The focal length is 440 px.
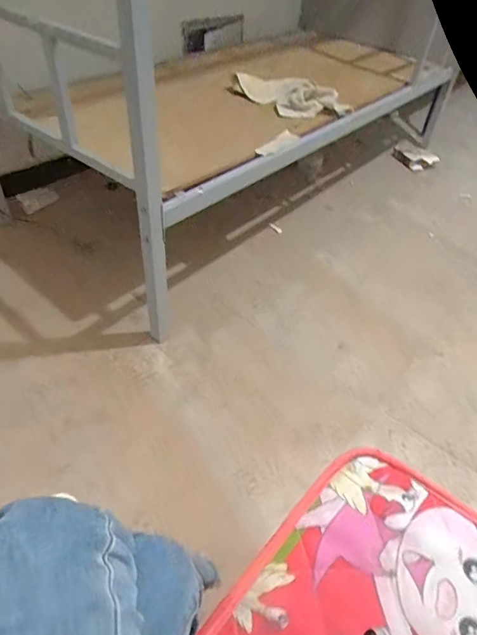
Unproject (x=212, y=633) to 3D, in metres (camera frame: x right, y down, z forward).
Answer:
(-0.027, 0.328, 0.454)

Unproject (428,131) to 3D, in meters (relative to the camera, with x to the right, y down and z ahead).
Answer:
(0.857, -0.839, 1.972)

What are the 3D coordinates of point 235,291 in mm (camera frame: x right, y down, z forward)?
(-9, -81, 1382)

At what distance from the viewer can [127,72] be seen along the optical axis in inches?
26.76

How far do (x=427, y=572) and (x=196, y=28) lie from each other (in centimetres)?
177.6

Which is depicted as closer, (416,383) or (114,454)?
(114,454)

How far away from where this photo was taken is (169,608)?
15.30 inches

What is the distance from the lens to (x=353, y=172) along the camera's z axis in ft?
6.272

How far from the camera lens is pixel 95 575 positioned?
322mm

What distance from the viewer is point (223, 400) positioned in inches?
44.60

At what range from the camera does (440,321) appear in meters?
1.352

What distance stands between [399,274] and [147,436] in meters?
0.992

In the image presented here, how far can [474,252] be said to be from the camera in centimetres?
158.6

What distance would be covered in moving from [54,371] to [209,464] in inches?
18.23

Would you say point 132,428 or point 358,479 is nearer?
point 358,479

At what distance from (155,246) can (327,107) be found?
0.717 metres

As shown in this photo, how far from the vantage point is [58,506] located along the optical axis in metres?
0.346

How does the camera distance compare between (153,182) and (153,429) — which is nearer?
(153,182)

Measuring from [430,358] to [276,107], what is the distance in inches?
35.39

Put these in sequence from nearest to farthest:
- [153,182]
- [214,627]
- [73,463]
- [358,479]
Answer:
1. [214,627]
2. [358,479]
3. [153,182]
4. [73,463]

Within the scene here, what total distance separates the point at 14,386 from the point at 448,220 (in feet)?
5.270

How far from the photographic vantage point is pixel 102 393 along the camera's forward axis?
112.0 cm

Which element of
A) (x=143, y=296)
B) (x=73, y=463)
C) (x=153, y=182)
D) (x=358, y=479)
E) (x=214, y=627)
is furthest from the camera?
(x=143, y=296)
